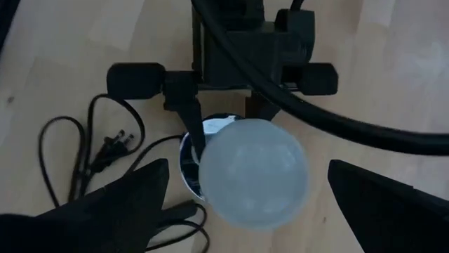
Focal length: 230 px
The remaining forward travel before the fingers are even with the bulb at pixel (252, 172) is 0.9 centimeters.
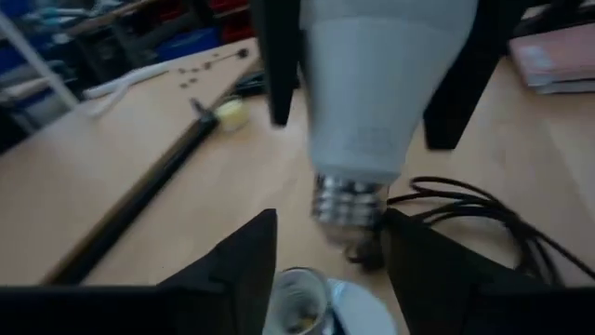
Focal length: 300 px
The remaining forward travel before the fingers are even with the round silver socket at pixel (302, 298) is 5.1 centimeters.
